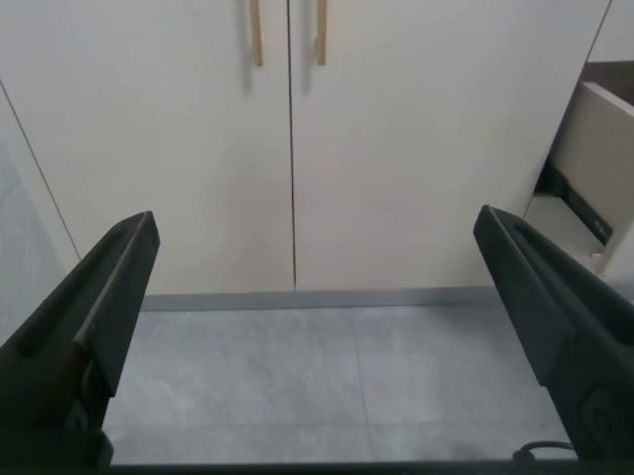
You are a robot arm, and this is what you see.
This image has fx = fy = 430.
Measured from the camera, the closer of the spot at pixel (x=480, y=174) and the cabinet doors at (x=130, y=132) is the cabinet doors at (x=130, y=132).
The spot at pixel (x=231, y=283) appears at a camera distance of 83.6 cm.
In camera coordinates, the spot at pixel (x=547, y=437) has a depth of 76.9 cm.
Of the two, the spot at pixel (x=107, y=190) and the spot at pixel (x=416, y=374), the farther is the spot at pixel (x=416, y=374).
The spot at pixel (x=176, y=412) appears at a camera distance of 76.7 cm.
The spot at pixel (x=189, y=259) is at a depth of 78.1 cm.
